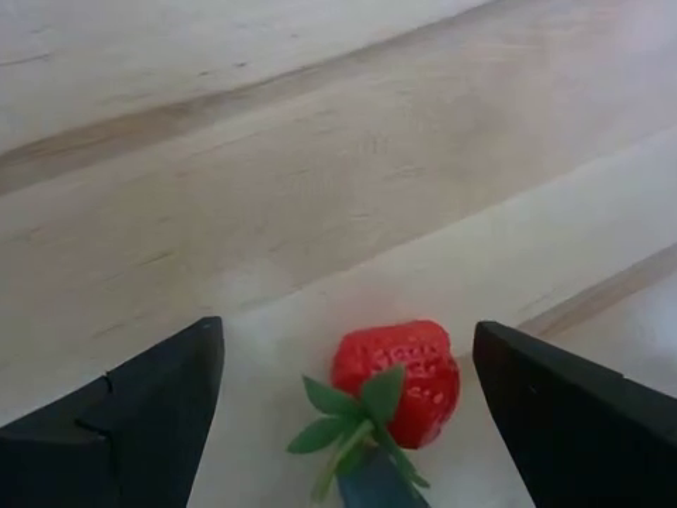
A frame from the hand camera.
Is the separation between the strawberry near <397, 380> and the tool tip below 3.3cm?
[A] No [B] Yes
B
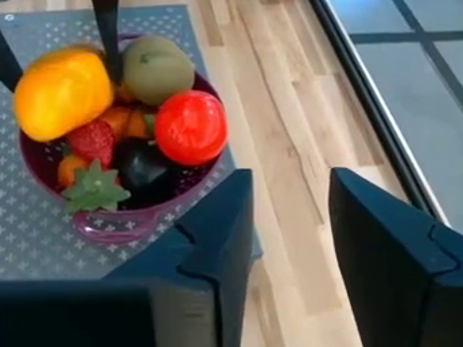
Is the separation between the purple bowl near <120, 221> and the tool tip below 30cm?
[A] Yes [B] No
A
